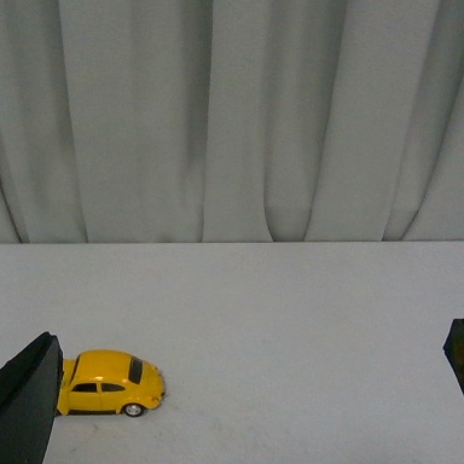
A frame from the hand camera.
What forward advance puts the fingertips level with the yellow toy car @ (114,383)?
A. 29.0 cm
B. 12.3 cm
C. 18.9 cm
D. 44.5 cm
C
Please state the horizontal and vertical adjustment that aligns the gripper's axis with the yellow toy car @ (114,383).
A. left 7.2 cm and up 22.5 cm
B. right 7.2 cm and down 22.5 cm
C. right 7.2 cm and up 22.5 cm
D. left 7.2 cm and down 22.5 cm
D
